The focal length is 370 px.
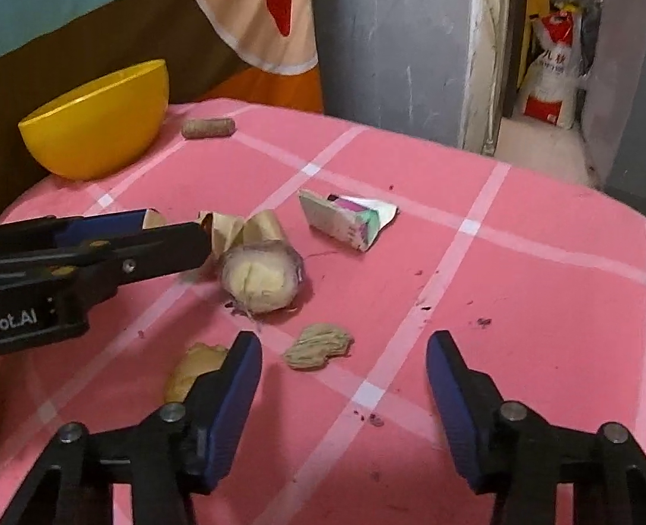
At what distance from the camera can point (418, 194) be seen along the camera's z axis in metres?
0.200

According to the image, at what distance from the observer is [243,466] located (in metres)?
0.111

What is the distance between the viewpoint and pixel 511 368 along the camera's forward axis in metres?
0.120

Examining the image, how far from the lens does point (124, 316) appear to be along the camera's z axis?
0.161 meters

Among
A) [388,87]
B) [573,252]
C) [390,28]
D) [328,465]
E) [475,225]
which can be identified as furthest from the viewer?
[388,87]

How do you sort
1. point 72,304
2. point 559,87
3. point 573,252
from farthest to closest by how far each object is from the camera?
1. point 559,87
2. point 573,252
3. point 72,304

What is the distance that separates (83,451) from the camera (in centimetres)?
5.9

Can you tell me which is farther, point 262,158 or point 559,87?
point 559,87

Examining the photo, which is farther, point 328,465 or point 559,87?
point 559,87

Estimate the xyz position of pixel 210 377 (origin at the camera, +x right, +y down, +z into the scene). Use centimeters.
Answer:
(-3.2, 3.2, 9.5)

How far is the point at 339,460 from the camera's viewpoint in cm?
11.0

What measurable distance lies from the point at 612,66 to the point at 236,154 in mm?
1123

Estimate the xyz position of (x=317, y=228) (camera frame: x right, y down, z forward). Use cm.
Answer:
(-0.3, -1.8, 19.0)

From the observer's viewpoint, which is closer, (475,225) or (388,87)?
(475,225)

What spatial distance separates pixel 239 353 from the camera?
0.349 feet

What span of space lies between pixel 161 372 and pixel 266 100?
40.7 cm

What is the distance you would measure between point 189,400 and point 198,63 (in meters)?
0.387

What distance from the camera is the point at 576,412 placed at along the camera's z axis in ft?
0.320

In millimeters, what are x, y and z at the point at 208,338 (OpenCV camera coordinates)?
(-50, 33, 151)

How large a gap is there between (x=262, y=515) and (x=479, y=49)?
0.610 metres

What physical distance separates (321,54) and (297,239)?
1.808 ft

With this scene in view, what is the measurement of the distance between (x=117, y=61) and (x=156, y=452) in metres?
0.357

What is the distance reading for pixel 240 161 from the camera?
233 mm
